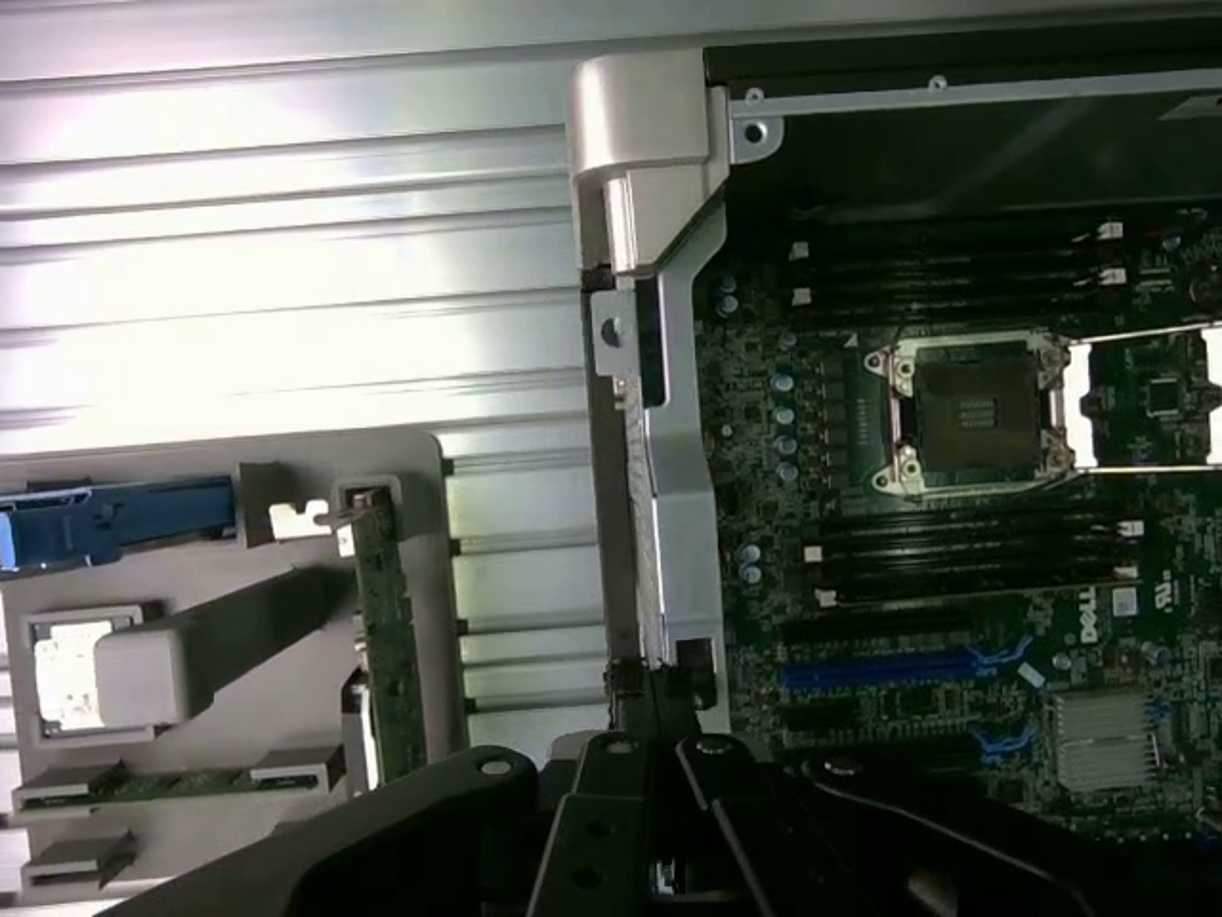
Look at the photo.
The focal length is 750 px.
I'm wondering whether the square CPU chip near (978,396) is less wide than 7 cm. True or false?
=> true
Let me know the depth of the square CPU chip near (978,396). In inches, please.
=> 13.7
